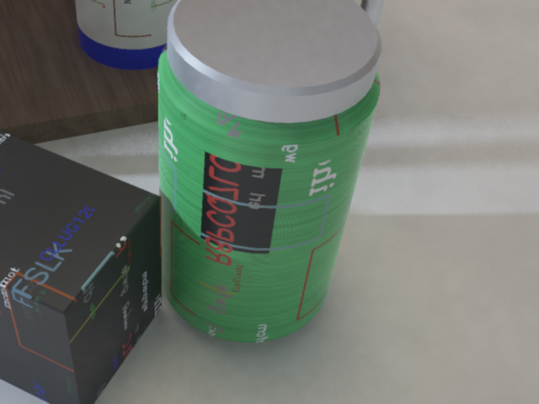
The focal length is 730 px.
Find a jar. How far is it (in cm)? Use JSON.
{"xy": [260, 156], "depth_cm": 24.8}
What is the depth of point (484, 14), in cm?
56.2
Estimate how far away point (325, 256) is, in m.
0.306
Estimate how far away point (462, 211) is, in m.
0.410
